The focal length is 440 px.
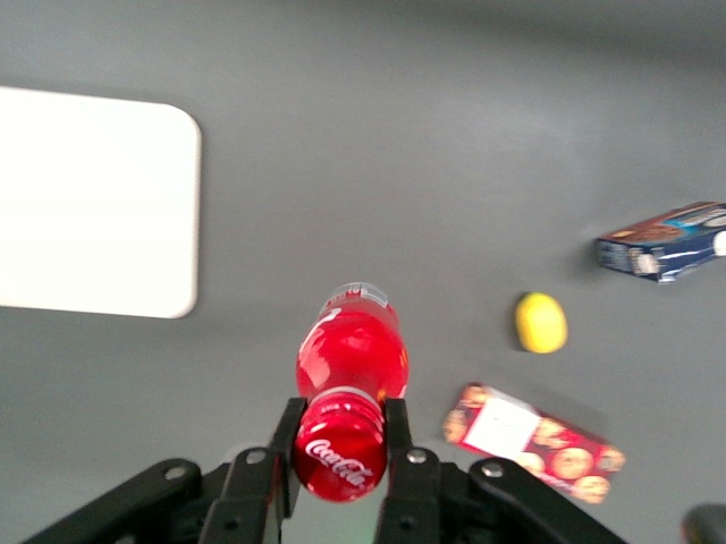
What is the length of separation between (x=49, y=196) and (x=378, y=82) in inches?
17.04

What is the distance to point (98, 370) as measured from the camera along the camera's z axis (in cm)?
58.4

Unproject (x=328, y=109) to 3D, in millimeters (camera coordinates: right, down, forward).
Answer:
(-50, -204, 544)

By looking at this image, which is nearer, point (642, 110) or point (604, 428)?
point (642, 110)

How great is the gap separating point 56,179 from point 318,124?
0.33 meters

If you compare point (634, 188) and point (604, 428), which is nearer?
point (634, 188)

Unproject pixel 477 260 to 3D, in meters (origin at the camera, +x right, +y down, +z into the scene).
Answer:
(0.147, -0.017, 0.590)

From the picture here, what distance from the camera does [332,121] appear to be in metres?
0.55

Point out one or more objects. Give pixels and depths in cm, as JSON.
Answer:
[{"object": "tray", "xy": [96, 204], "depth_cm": 54.3}, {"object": "cookie box", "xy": [534, 444], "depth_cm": 59.7}, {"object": "lemon", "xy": [541, 323], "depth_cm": 56.4}, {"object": "bottle", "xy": [348, 396], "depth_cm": 14.1}]

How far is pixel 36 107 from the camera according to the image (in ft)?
1.70

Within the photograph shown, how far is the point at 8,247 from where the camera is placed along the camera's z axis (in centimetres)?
54.5

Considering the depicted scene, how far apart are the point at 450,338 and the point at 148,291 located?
1.340ft

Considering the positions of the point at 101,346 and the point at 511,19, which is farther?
the point at 101,346

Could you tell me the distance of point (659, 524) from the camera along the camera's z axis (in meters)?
0.68

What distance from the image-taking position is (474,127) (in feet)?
1.83

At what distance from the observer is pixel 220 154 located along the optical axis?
1.790 ft

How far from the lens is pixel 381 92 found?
1.787ft

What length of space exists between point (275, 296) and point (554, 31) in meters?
0.49
